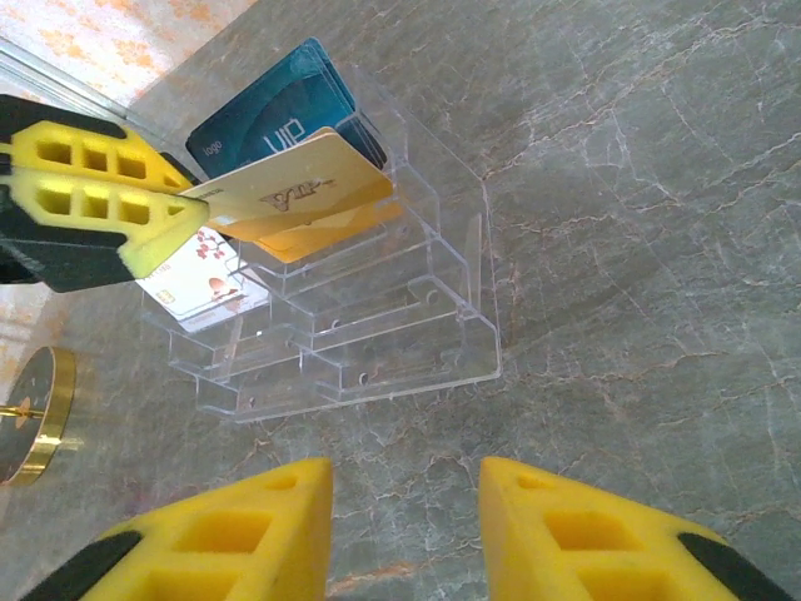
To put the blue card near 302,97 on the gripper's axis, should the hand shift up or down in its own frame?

up

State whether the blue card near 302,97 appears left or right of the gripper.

left

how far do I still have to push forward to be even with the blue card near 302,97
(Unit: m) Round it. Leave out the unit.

0.14

